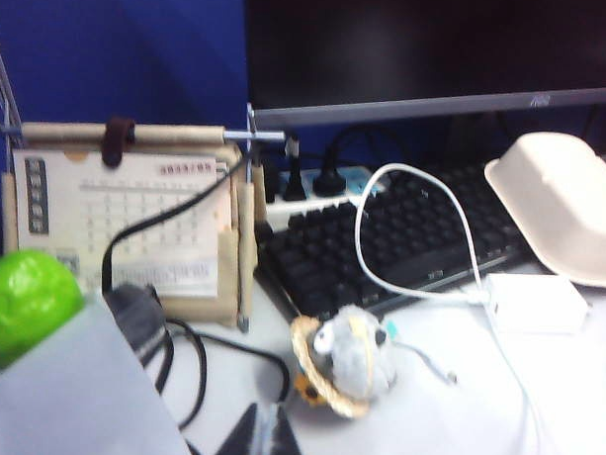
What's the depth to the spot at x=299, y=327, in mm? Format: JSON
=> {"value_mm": 300}
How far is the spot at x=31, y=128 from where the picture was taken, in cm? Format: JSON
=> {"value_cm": 35.5}
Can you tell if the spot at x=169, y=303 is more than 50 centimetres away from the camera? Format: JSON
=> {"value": false}
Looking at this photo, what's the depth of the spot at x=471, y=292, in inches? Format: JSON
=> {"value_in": 16.2}
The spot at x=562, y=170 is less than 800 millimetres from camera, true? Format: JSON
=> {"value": true}
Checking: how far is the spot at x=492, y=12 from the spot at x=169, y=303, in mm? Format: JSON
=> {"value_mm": 391}
